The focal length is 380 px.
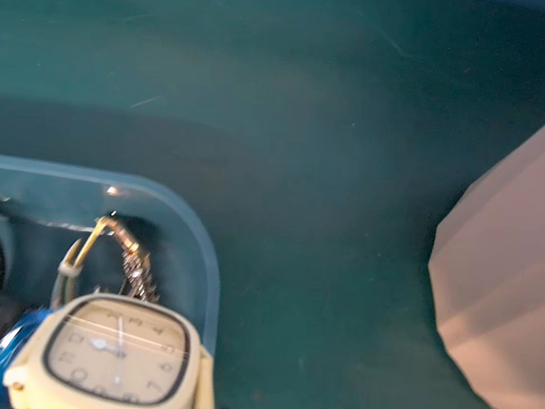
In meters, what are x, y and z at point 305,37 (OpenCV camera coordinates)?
(0.021, -0.115, 0.299)

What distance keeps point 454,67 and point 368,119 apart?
0.078m

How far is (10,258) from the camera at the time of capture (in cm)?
20.5

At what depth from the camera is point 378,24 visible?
0.313 metres

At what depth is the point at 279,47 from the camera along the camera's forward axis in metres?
0.292

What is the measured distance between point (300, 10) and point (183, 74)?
0.335 ft

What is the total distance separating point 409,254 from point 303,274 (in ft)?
0.231

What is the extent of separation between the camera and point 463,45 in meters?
0.321

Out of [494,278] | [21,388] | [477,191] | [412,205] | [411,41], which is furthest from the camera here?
[411,41]

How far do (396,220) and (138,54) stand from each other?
8.28 inches

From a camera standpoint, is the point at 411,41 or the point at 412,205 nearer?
the point at 412,205

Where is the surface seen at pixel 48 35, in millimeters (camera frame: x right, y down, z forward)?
(-166, -117, 259)

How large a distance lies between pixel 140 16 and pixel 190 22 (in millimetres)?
38

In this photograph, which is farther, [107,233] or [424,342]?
[424,342]

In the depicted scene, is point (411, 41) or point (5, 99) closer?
point (5, 99)

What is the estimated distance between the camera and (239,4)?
0.296 meters

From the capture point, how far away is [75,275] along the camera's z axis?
0.625ft

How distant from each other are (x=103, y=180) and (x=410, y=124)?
0.216 metres

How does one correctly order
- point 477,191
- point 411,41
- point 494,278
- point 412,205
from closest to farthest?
1. point 494,278
2. point 477,191
3. point 412,205
4. point 411,41

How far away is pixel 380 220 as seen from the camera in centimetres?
26.9

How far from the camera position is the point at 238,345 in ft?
0.747

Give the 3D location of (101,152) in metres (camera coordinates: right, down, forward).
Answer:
(-0.117, -0.034, 0.242)

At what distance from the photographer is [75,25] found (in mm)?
265
